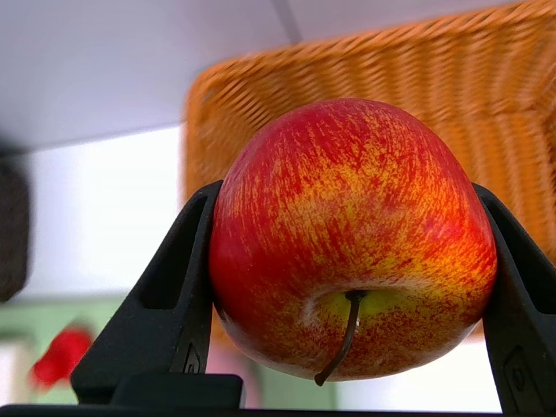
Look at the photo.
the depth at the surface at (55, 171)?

It's 43.8 cm away.

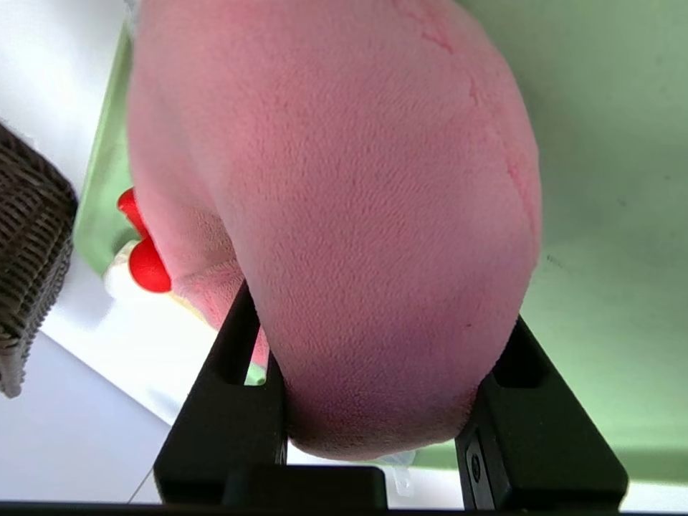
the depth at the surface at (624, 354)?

It's 17.7 cm away.

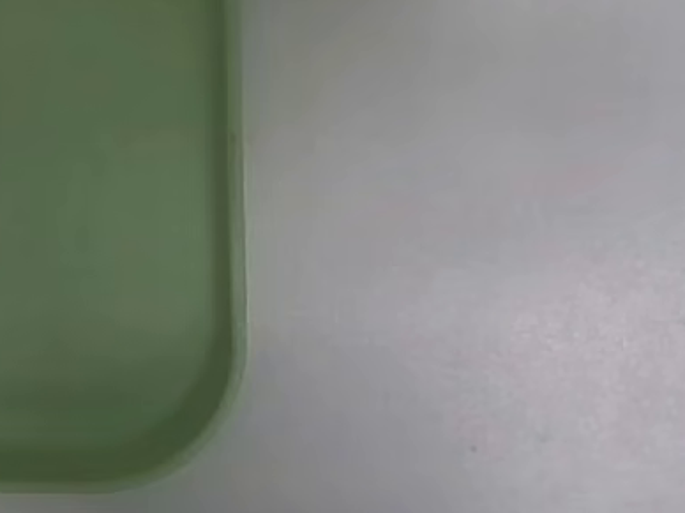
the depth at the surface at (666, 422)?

It's 26.4 cm away.

